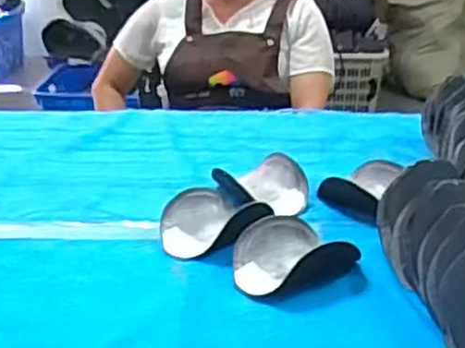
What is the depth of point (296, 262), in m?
0.761
